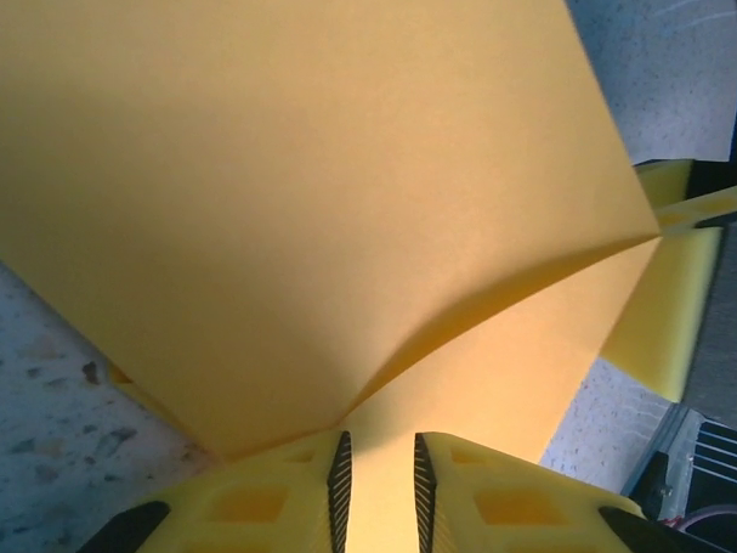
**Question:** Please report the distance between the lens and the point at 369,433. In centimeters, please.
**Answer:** 9.6 centimeters.

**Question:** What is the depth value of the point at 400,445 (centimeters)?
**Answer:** Somewhere near 9.9 centimeters.

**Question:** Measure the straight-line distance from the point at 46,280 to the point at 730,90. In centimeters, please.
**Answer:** approx 51.2 centimeters

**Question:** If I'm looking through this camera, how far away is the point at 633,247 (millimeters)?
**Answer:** It's 91 millimeters away.

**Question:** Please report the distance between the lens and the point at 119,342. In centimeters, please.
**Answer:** Approximately 7.0 centimeters.

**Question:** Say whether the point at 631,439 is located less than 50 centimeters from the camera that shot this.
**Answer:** Yes

